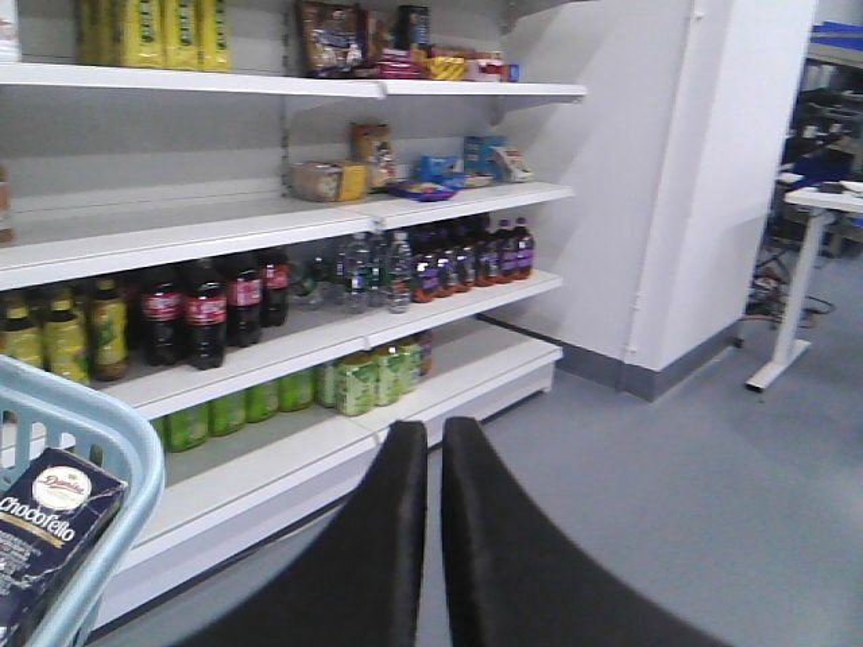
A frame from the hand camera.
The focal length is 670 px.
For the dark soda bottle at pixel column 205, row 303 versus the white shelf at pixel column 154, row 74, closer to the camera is the white shelf.
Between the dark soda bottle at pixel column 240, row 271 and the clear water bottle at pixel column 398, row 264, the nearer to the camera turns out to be the dark soda bottle.
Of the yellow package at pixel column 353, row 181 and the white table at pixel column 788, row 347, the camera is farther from the white table.
